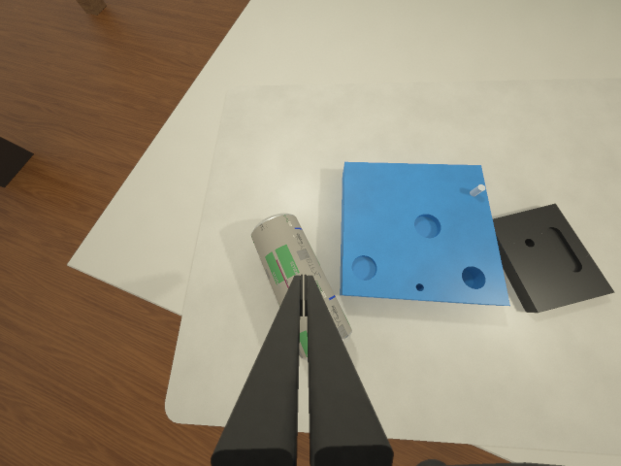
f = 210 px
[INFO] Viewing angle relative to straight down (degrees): 18
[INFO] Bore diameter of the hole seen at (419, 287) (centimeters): 0.8
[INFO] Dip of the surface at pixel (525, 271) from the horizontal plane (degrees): 0
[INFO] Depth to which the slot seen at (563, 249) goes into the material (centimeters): 0.4
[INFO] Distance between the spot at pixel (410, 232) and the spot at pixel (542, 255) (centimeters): 14.1
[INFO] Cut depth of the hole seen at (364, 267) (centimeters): 0.6
